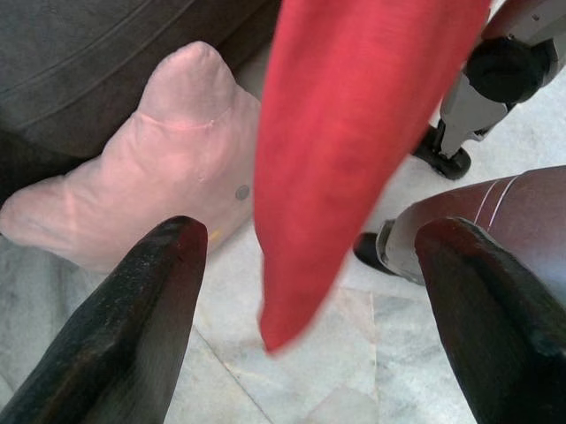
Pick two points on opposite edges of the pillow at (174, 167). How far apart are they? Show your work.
Real span ≈ 39.6 cm
Opposite edges: (70, 260), (253, 97)
Span in pixels = √((253 - 70)² + (260 - 97)²) = 245 px
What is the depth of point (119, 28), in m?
0.425
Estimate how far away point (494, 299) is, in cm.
6.7
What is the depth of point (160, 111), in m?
0.491
